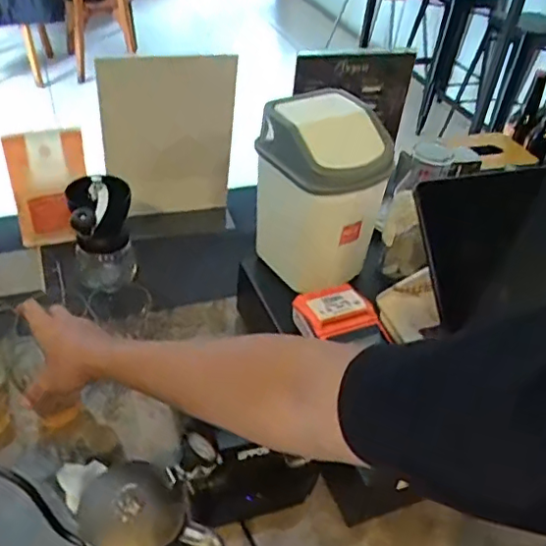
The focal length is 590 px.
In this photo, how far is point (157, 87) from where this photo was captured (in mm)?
757

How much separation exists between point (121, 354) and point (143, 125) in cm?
42.6

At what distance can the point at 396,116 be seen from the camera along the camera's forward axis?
1.058 m

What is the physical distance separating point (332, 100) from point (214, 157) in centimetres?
27.7

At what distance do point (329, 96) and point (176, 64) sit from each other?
0.193m

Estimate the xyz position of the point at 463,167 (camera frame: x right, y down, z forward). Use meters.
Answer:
(0.315, -0.175, 0.971)

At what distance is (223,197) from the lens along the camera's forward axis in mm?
1053

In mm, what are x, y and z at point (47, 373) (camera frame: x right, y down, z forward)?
(-224, 100, 582)

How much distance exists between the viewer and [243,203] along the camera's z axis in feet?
3.314

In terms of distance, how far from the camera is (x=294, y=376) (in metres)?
0.391

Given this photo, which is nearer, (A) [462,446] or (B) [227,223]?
(A) [462,446]

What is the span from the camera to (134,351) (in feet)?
1.635

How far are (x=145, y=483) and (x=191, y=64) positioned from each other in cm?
49.5

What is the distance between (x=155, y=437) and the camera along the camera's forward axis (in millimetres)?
710

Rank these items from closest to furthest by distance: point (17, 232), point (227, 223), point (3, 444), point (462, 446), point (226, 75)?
point (462, 446)
point (3, 444)
point (226, 75)
point (17, 232)
point (227, 223)

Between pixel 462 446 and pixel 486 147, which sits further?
pixel 486 147

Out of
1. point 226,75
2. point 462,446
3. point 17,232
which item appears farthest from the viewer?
point 17,232

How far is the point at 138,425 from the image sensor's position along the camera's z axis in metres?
0.746

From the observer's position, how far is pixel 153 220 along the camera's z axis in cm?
104.8

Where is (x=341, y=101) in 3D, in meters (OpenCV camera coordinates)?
(0.082, -0.206, 0.705)

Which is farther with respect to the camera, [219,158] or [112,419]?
[219,158]

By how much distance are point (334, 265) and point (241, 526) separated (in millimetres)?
334

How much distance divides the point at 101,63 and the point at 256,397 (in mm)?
569
